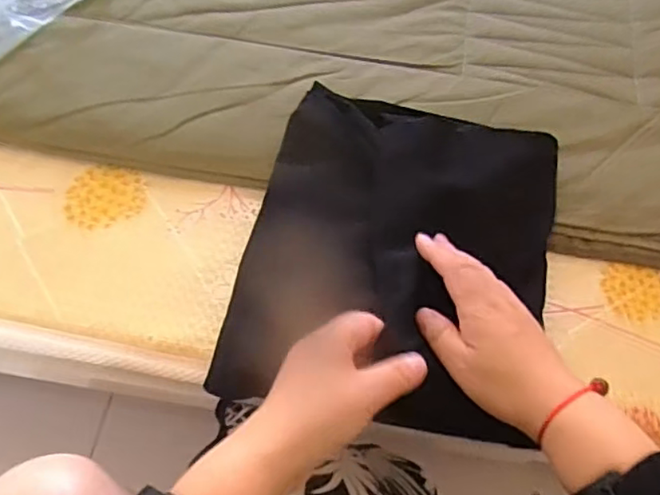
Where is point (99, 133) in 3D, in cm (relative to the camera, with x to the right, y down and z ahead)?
(-20.8, -10.3, 55.9)

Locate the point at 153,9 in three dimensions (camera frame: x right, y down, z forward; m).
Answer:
(-0.178, -0.240, 0.623)

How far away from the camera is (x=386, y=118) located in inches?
21.30

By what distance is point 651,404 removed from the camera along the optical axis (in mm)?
453

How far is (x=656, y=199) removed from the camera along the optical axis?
542mm

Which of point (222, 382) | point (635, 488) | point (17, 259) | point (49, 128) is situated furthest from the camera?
point (49, 128)

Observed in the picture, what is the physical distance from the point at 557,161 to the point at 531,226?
7.4 cm

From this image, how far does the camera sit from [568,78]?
58.4cm

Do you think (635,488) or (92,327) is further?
(92,327)

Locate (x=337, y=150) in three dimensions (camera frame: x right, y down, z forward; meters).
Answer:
(0.007, -0.080, 0.503)

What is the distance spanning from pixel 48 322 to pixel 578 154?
0.466 m

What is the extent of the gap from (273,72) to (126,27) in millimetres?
160

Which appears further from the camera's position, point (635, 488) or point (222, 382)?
point (222, 382)

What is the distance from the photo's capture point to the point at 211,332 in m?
0.476

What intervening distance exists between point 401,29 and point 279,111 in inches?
6.45

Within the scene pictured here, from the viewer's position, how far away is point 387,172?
0.504 meters

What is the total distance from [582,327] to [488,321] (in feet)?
0.410

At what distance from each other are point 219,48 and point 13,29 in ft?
0.636

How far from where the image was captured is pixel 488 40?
0.614 m

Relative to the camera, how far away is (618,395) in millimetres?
455

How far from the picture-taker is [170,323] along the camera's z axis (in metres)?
0.480

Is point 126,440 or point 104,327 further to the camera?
point 126,440

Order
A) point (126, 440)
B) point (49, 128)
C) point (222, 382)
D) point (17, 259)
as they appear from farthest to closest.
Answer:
point (126, 440) > point (49, 128) > point (17, 259) > point (222, 382)
